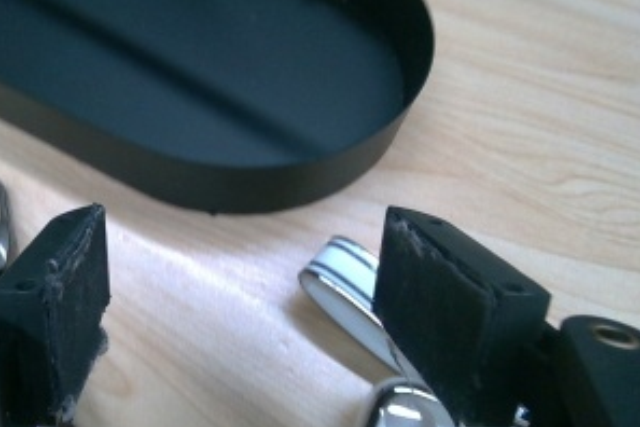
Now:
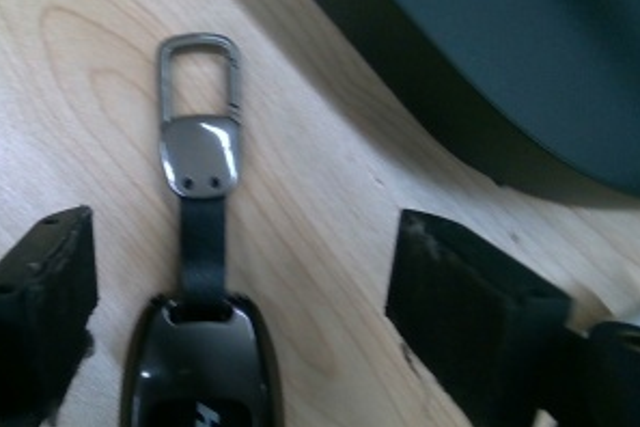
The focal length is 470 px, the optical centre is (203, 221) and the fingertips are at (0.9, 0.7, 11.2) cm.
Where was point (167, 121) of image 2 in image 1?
out of view
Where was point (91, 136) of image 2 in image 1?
out of view
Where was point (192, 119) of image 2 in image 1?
out of view
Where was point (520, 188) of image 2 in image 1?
[231, 211]
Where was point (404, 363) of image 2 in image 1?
[212, 382]
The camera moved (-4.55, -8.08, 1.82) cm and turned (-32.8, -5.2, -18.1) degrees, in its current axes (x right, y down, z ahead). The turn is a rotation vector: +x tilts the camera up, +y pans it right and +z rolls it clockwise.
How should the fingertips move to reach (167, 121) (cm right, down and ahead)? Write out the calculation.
Match in image 1: out of view, so can't triangulate
Estimated depth: about 11.7 cm
Right of the camera = (x - centre x) * depth / focal length = (167 - 203) * 11.7 / 470 = -0.9 cm
Down from the camera = (y - centre y) * depth / focal length = (121 - 221) * 11.7 / 470 = -2.5 cm
From the fingertips = (right, down, depth) - fingertips = (-0.9, -2.5, 11.7) - (0.9, 0.7, 11.2) = (-1.8, -3.2, 0.5) cm
If I closed now, would that point be between the fingertips? no
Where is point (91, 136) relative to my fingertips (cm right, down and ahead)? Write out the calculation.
Match in image 1: out of view, so can't triangulate
Estimated depth: about 12.5 cm
Right of the camera = (x - centre x) * depth / focal length = (91 - 203) * 12.5 / 470 = -3.0 cm
Down from the camera = (y - centre y) * depth / focal length = (136 - 221) * 12.5 / 470 = -2.3 cm
From the fingertips = (right, down, depth) - fingertips = (-3.0, -2.3, 12.5) - (0.9, 0.7, 11.2) = (-3.9, -3.0, 1.3) cm
If I closed now, would that point be between the fingertips? no
